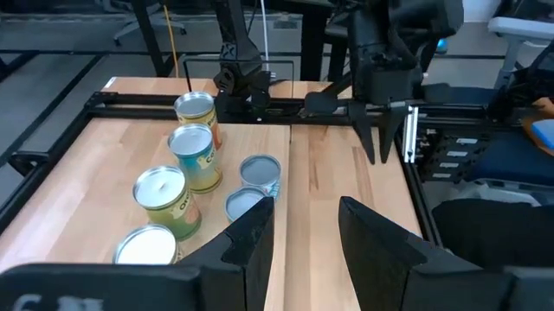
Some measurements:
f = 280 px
Query: How far is the silver-topped can @ (260, 167) from where the picture was taken?
Options: 44.5 cm | 4.3 cm | 9.4 cm | 20.5 cm
Result: 44.5 cm
Query: Quick one: is the tomato can @ (195, 107) leftward of the tool tip?
Options: No | Yes
Result: Yes
Query: The silver-topped can @ (260, 167), left or right of the fingertips, and how much?
Options: right 4.1 cm | left 4.1 cm
Result: left 4.1 cm
